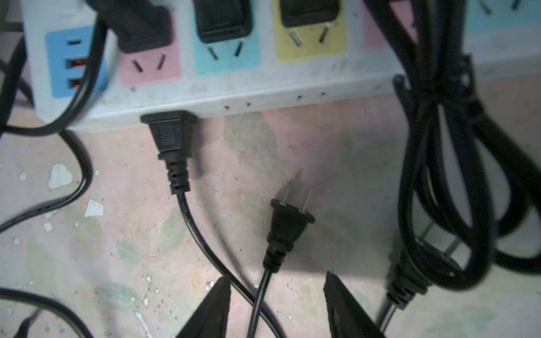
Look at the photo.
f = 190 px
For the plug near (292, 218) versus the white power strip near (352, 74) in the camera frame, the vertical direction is down.
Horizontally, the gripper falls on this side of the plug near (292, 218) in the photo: left
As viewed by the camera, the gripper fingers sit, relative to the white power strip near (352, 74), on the left.
